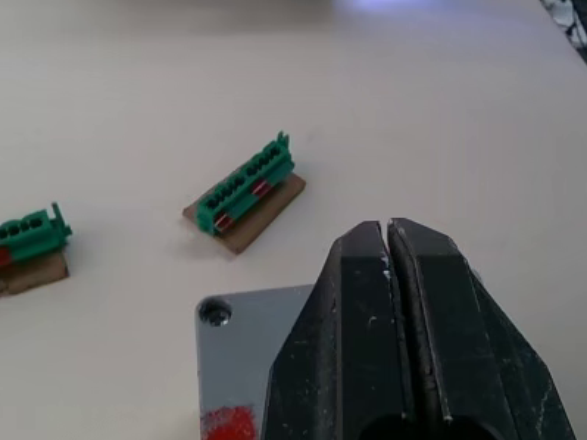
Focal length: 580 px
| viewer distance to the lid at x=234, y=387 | 0.121 m |
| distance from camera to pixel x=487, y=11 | 0.301 m |
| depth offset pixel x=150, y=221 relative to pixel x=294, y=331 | 0.144 m |
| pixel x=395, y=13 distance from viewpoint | 0.293 m |
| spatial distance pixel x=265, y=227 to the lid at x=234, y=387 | 0.098 m |
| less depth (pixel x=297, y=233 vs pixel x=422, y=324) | pixel x=422, y=324 |
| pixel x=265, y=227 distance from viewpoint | 0.213 m |
